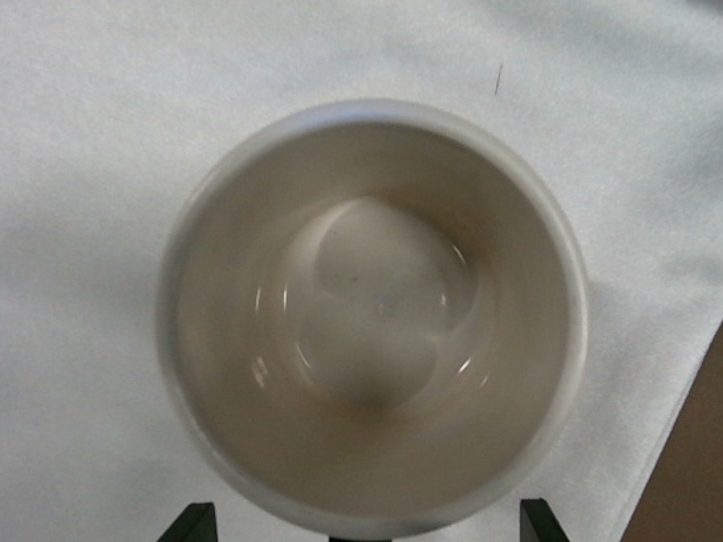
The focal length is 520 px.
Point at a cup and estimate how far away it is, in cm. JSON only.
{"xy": [372, 338], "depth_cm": 19.5}
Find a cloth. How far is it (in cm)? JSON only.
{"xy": [663, 118], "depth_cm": 18.9}
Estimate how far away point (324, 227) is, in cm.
19.3
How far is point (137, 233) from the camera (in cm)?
19.2
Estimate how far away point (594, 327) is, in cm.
19.5
